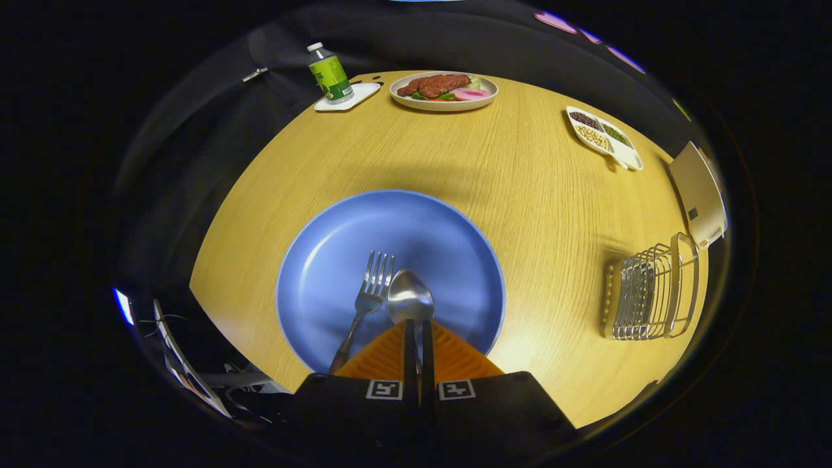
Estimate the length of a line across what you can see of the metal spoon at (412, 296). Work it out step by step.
Physical size ~ 3.6 cm
Endpoints: (387, 296), (431, 296)
Size in pixels = 431 - 387 = 44 px
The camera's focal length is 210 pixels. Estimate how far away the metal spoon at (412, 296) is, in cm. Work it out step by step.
Depth = focal length * physical size / size in pixels = 210 * 3.6 / 44 = 17.2 cm
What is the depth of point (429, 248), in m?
0.188
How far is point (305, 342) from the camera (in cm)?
15.7
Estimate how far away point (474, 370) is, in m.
0.077
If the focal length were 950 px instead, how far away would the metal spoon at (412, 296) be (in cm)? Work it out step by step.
Depth = focal length * physical size / size in pixels = 950 * 3.6 / 44 = 77.7 cm
